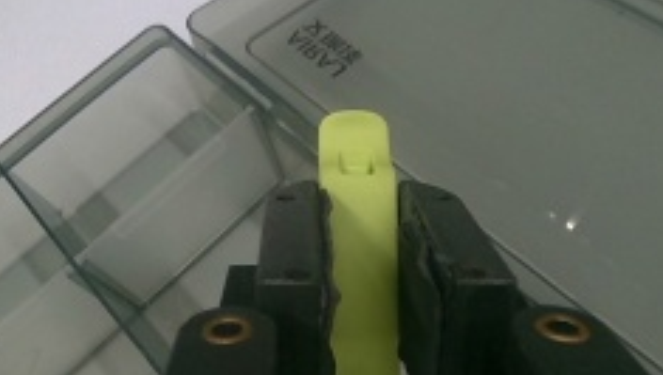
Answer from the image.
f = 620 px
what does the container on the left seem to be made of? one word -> plastic
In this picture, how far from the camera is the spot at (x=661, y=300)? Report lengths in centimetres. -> 16.7
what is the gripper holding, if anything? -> it's holding a lime-green plastic piece, possibly a clip, between its jaws.
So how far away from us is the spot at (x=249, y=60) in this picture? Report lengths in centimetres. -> 20.5
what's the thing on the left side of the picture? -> a clear box with compartments
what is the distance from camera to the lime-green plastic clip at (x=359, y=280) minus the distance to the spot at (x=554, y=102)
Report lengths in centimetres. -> -11.2
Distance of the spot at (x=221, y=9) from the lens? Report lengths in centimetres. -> 20.6
